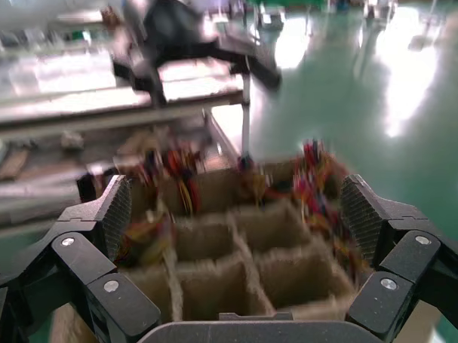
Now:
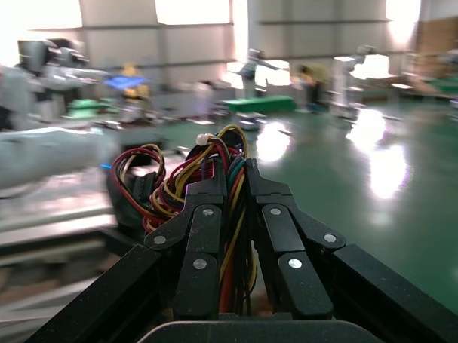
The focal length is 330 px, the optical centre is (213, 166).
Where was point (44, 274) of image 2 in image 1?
[61, 157]
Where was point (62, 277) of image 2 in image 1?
[79, 159]
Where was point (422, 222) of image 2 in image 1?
[441, 132]
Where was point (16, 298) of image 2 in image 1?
[37, 176]
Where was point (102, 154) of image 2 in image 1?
out of view
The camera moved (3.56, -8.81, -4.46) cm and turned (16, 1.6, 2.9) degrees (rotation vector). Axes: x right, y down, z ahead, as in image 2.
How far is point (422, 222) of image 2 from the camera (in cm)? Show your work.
Match in image 1: (441, 132)
Lens distortion: small
Without the rotation = (441, 132) rotated by (-16, -1.6, -2.9) degrees = (429, 213)
Shift in y = 213 - 222 = -9 px, too small to triangulate
Depth: about 266.3 cm
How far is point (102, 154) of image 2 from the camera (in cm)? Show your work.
Match in image 1: out of view, so can't triangulate
Depth: about 65.6 cm
